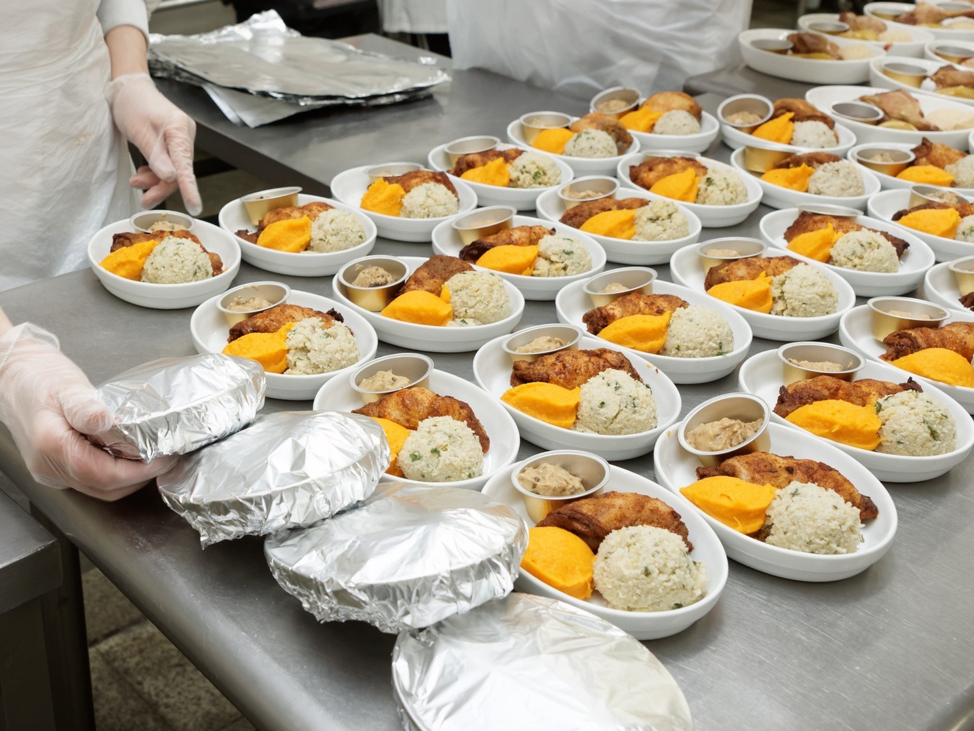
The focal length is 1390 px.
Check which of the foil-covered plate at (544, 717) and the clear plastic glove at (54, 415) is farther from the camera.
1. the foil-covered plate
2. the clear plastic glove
2
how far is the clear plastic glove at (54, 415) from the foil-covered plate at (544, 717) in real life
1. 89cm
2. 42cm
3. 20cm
2
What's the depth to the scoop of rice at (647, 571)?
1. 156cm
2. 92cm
2
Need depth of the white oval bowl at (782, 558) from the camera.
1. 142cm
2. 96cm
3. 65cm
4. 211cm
2
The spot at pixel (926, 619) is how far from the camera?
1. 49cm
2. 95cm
2
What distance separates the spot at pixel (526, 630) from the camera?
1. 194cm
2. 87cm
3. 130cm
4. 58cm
2
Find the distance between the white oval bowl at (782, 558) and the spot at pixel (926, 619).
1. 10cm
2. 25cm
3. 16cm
1
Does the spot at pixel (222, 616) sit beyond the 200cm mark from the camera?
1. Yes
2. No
2
